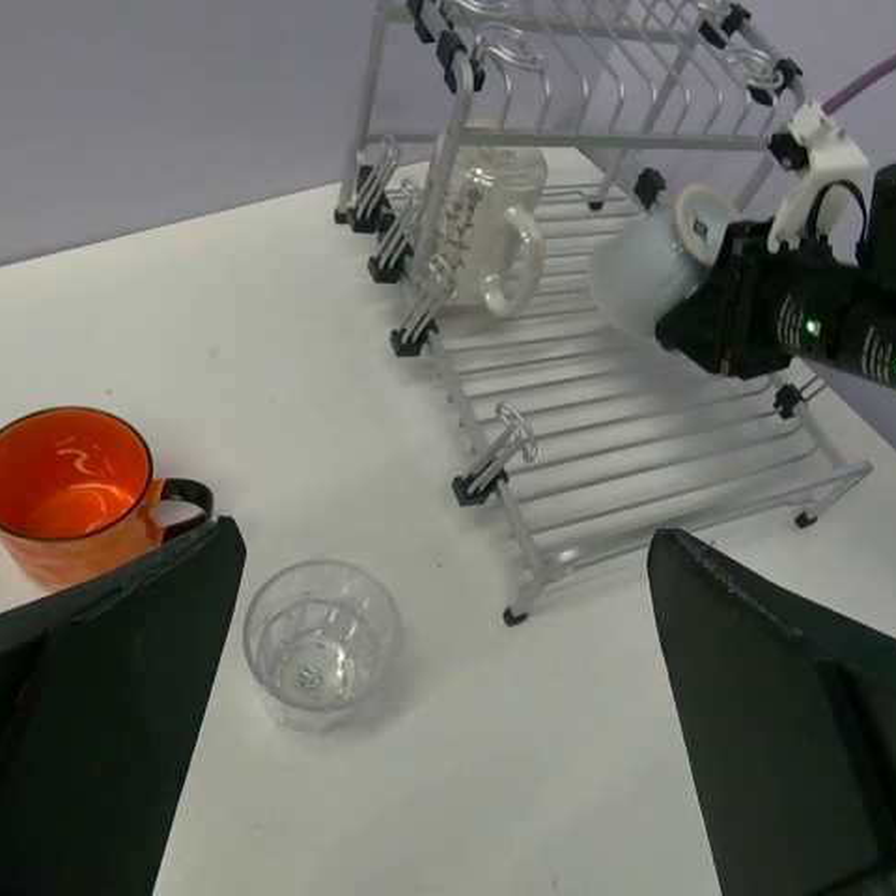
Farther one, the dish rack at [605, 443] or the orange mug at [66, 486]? dish rack
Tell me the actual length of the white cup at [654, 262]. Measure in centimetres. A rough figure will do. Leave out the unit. 12
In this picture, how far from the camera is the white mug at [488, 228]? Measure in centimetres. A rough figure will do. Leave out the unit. 55
